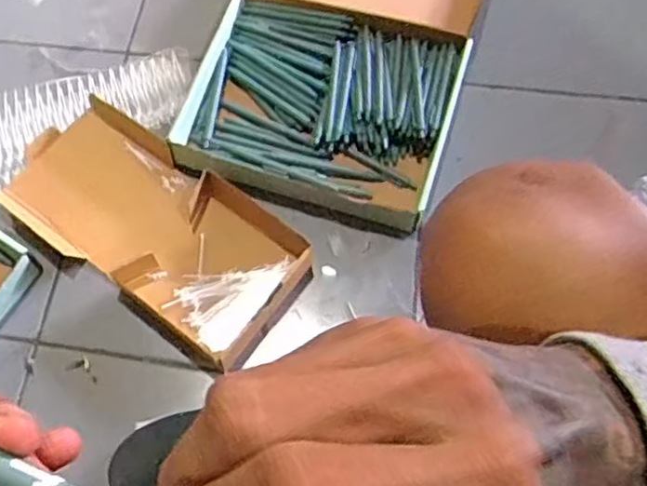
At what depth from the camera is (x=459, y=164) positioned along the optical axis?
3.210 feet

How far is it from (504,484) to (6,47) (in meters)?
0.91

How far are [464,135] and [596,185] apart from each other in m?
0.67

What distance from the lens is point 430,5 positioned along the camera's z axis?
845 millimetres

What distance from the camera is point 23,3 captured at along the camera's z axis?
0.90m

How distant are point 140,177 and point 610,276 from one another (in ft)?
2.04

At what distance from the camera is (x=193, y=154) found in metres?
0.80

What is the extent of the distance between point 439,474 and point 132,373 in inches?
24.36

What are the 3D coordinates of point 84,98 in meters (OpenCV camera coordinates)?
(-0.310, -0.187, 0.854)

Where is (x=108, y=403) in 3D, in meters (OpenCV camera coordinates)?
(-0.226, 0.168, 0.710)

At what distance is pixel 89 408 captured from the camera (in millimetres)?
707

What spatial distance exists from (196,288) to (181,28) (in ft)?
1.17

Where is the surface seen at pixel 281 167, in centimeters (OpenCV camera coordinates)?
(-5.0, -8.8, 79.2)

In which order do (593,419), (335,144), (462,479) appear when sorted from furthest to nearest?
1. (335,144)
2. (593,419)
3. (462,479)

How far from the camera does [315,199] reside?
788 millimetres

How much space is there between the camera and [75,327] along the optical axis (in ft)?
2.41

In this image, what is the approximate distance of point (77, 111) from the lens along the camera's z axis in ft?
2.77

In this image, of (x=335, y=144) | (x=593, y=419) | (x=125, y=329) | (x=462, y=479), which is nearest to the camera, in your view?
(x=462, y=479)

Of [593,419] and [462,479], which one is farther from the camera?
[593,419]

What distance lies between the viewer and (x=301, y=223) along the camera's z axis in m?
0.78

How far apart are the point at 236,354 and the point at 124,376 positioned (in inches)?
5.07

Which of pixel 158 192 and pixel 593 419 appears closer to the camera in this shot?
pixel 593 419

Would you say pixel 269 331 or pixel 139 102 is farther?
pixel 139 102
